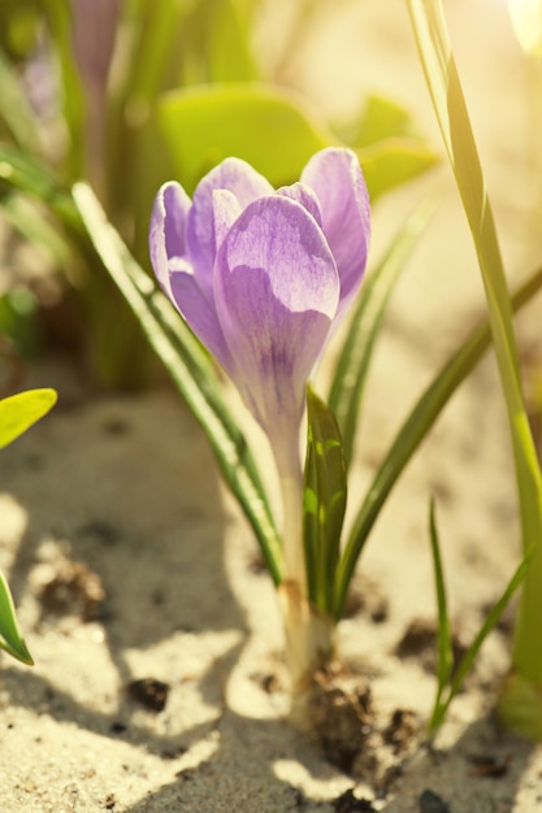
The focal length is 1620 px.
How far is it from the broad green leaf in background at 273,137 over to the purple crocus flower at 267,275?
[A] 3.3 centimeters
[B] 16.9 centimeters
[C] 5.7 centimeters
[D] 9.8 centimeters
D
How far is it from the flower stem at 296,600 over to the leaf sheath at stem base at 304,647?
0.9 centimeters.
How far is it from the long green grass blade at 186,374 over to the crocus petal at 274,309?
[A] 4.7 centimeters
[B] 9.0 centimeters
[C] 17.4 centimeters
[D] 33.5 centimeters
A
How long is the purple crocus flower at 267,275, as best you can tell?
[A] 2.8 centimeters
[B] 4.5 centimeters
B
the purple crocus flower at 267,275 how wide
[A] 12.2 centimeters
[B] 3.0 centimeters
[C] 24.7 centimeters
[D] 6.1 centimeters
B
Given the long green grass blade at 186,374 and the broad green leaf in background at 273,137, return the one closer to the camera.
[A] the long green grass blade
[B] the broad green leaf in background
A
